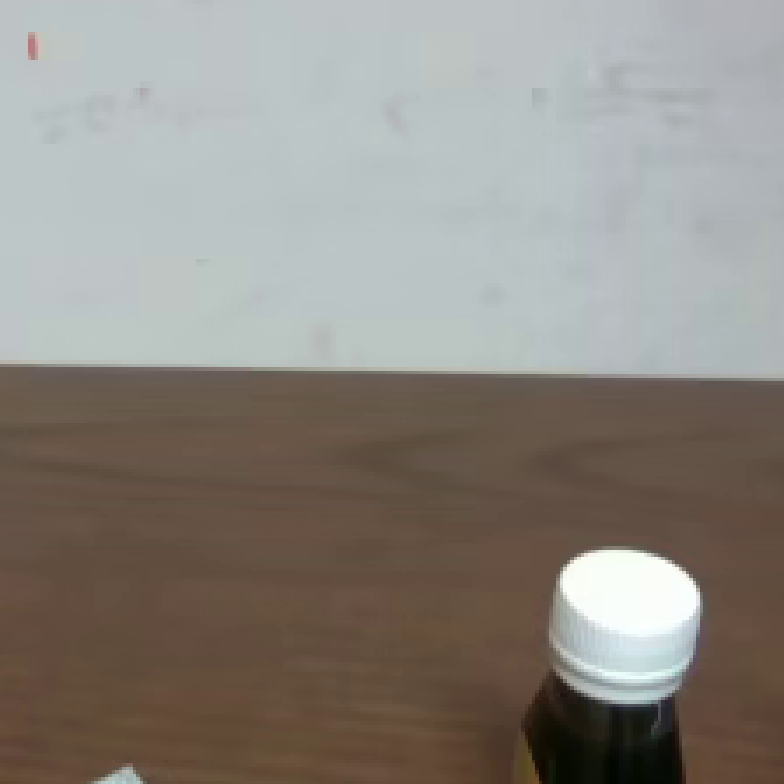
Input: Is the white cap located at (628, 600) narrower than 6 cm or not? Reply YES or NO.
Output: YES
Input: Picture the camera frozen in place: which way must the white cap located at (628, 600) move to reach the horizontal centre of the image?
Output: left
